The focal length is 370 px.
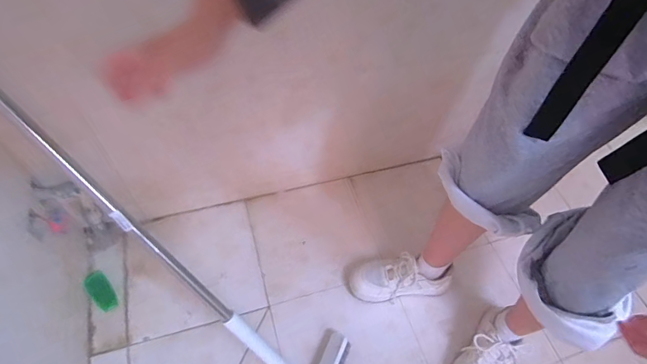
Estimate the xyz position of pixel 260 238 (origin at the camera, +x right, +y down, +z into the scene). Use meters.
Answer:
(-0.160, 0.144, 0.950)

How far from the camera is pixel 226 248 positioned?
36.18 inches

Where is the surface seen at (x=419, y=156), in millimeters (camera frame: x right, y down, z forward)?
(286, -77, 1106)

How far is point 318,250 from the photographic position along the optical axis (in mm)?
943

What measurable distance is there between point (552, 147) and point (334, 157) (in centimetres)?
54.3

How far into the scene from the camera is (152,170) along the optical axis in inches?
30.36

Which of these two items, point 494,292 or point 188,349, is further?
point 494,292

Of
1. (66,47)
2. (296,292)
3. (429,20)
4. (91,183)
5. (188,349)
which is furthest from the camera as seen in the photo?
(296,292)

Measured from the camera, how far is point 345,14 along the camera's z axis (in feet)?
2.060

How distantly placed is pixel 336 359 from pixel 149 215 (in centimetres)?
54.9

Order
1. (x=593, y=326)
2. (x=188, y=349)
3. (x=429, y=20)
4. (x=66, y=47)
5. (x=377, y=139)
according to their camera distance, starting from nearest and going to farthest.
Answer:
(x=66, y=47) → (x=593, y=326) → (x=429, y=20) → (x=188, y=349) → (x=377, y=139)

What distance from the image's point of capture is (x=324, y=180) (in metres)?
1.040

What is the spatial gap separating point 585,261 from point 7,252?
892mm

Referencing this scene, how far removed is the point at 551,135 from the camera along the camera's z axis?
0.487 metres

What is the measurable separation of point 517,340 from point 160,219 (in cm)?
85.4

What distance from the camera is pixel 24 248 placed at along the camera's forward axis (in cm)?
64.8

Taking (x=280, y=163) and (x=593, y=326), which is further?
(x=280, y=163)

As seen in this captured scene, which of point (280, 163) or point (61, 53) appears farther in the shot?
point (280, 163)

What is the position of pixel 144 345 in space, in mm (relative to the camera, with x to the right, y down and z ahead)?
(-372, 341, 778)

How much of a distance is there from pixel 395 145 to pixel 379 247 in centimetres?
28.4

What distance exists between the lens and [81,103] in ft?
1.939

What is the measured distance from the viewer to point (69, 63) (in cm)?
54.5

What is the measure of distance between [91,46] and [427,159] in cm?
88.3
